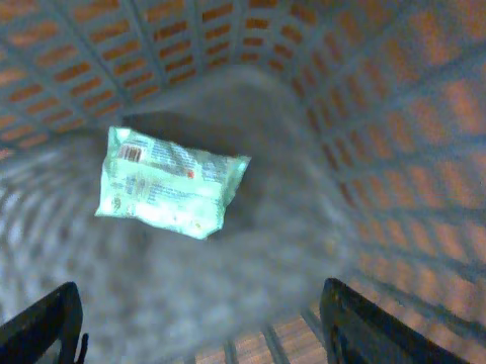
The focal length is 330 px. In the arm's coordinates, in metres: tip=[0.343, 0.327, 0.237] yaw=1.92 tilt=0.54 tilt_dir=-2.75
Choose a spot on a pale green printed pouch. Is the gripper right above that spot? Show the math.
Pale green printed pouch: pixel (169, 183)
Going straight down, the gripper lands at: (208, 238)
Offset right in the picture ≈ -0.033 m
Offset up in the picture ≈ 0.048 m
Picture right, in the arm's axes = (cos(yaw), sin(yaw)) = (cos(1.92), sin(1.92)) = (-0.342, 0.940)
Picture up, in the arm's axes = (-sin(yaw), cos(yaw)) = (-0.940, -0.342)
Move = offset right · picture right + offset up · picture up = -0.033 · (-0.342, 0.940) + 0.048 · (-0.940, -0.342) = (-0.034, -0.047) m
New position = tip + move = (0.343, 0.327) + (-0.034, -0.047) = (0.309, 0.280) m
Distance to move = √((-0.034)² + (-0.047)²) = 0.058 m
Lined up (within 0.02 m)? 0.058 ≥ 0.02, so no
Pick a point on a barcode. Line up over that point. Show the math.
Barcode: pixel (129, 153)
Going straight down, the gripper lands at: (208, 238)
Offset right in the picture ≈ -0.069 m
Offset up in the picture ≈ 0.075 m
Picture right, in the arm's axes = (cos(yaw), sin(yaw)) = (cos(1.92), sin(1.92)) = (-0.342, 0.940)
Picture up, in the arm's axes = (-sin(yaw), cos(yaw)) = (-0.940, -0.342)
Move = offset right · picture right + offset up · picture up = -0.069 · (-0.342, 0.940) + 0.075 · (-0.940, -0.342) = (-0.047, -0.091) m
New position = tip + move = (0.343, 0.327) + (-0.047, -0.091) = (0.296, 0.236) m
Distance to move = √((-0.047)² + (-0.091)²) = 0.102 m
Lined up before the move (within 0.02 m)? 0.102 ≥ 0.02, so no
